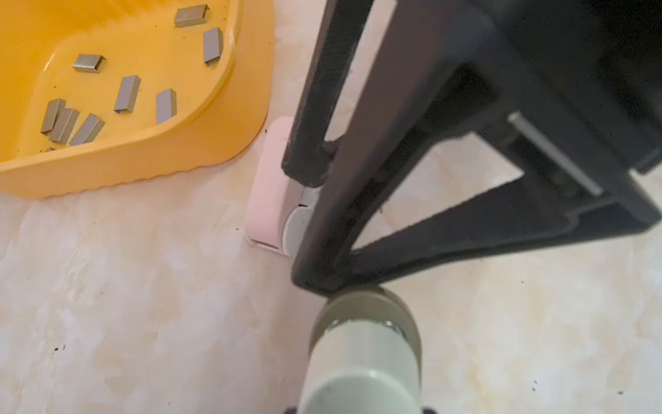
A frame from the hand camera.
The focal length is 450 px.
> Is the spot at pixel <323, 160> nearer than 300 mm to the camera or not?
Yes.
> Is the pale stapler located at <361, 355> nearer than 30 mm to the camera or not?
No.
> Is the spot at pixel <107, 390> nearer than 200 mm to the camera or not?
No.
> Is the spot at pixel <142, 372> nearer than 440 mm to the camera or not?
Yes.
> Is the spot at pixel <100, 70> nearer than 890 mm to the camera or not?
Yes.
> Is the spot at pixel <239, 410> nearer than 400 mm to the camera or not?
Yes.
